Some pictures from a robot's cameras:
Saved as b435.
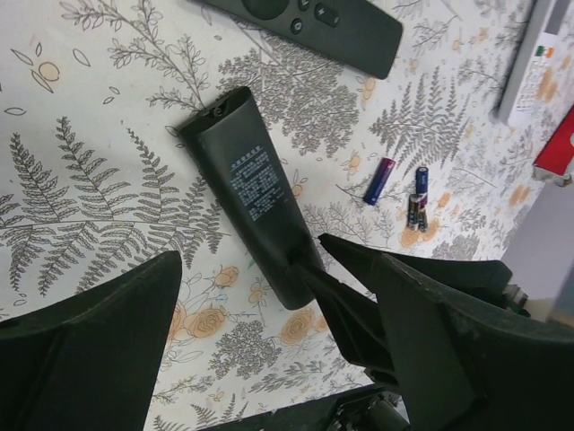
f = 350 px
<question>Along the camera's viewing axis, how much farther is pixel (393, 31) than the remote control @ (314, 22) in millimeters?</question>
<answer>38 millimeters.</answer>
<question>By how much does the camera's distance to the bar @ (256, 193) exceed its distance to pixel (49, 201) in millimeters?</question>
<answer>52 millimeters.</answer>
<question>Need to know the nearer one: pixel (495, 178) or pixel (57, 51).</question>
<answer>Pixel (57, 51).</answer>
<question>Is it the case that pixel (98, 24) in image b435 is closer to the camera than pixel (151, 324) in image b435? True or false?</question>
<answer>False.</answer>
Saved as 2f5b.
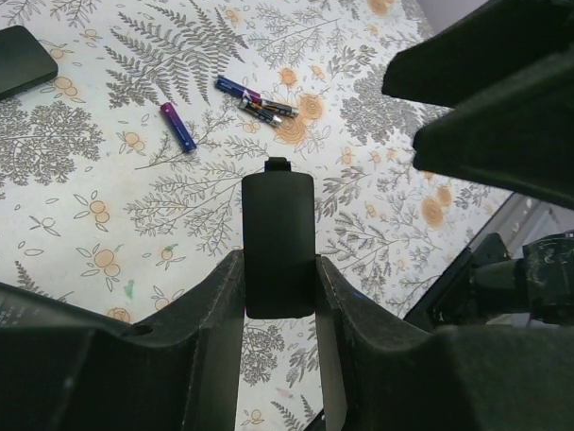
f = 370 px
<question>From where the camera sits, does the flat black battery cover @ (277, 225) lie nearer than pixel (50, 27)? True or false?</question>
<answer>True.</answer>
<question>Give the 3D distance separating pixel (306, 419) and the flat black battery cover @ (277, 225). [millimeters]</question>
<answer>74 millimeters.</answer>
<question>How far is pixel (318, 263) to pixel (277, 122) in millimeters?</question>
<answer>245 millimeters.</answer>
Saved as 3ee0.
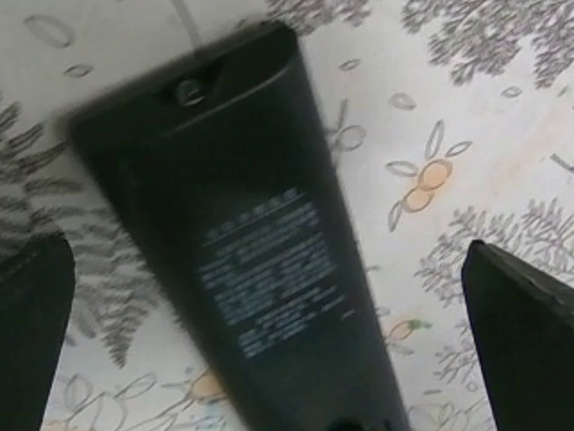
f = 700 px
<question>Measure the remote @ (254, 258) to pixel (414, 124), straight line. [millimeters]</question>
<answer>52 millimeters.</answer>
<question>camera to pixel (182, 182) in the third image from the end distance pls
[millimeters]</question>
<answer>201 millimeters.</answer>
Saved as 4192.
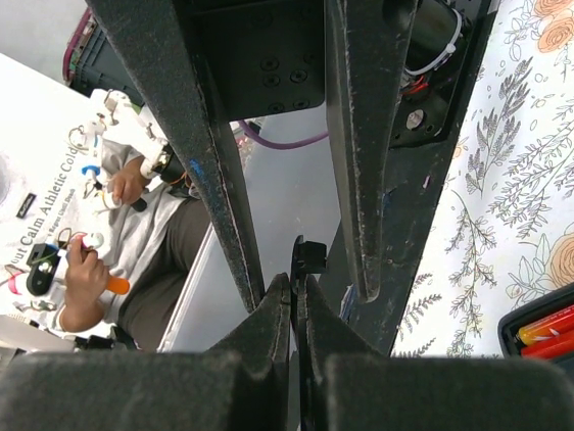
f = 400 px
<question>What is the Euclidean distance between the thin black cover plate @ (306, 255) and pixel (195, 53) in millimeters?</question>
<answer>66 millimeters.</answer>
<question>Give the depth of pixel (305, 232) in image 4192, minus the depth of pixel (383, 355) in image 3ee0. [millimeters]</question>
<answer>275 millimeters.</answer>
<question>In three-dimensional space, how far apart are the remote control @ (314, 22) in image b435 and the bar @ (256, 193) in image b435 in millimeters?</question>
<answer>102 millimeters.</answer>
